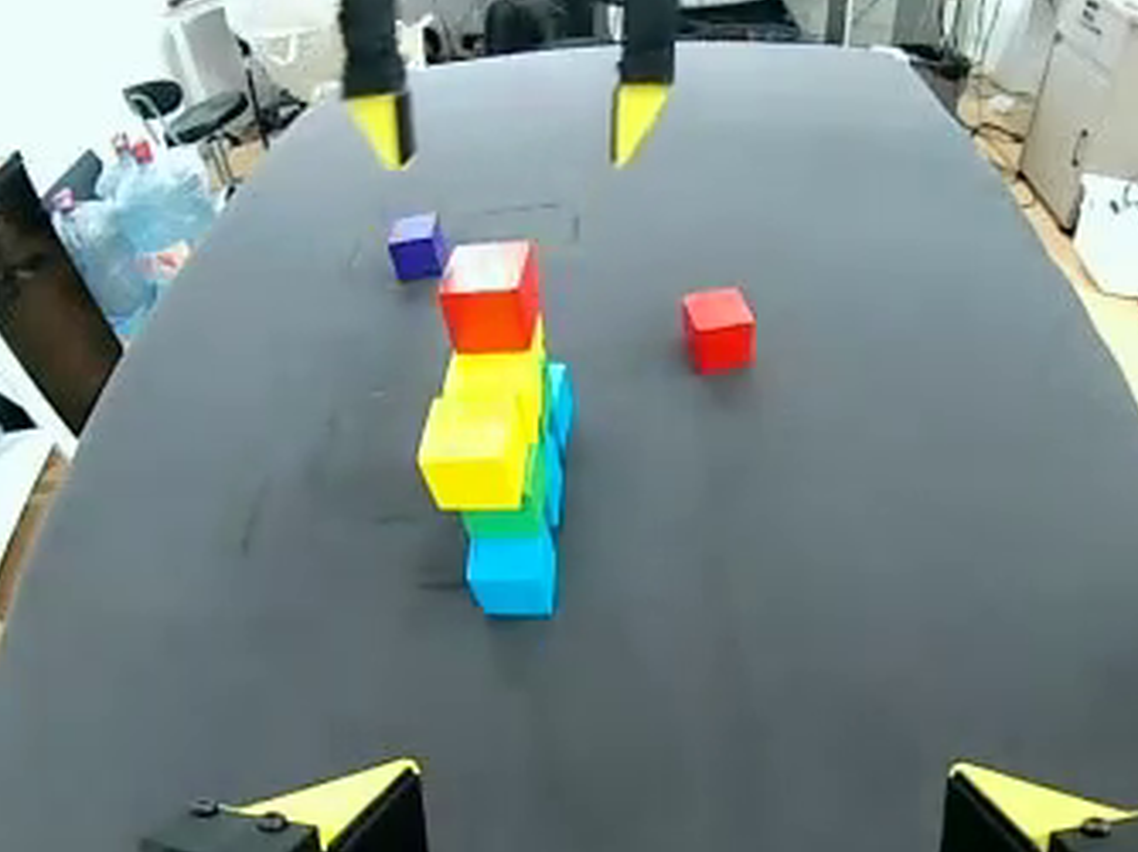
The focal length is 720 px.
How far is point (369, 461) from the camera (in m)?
0.346
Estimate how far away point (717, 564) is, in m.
0.312
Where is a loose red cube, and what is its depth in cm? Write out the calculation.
Location: (717, 325)
Edges: (718, 287), (718, 376)
Size in pixels = 376 - 287 = 89 px
Physical size ~ 4.8 cm
Distance = focal length * physical size / size in pixels = 720 * 4.8 / 89 = 38.8 cm
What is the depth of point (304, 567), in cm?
31.1
